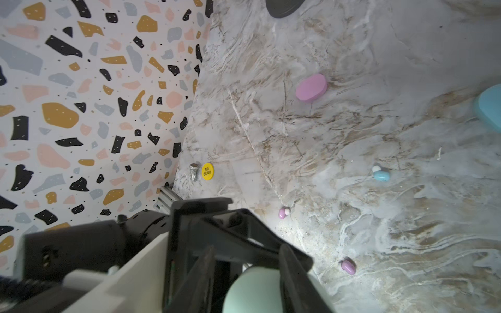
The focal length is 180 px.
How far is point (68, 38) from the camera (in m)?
0.41
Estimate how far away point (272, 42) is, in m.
0.44
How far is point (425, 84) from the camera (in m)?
0.27
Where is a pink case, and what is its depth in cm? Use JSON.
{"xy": [312, 87], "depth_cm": 35.0}
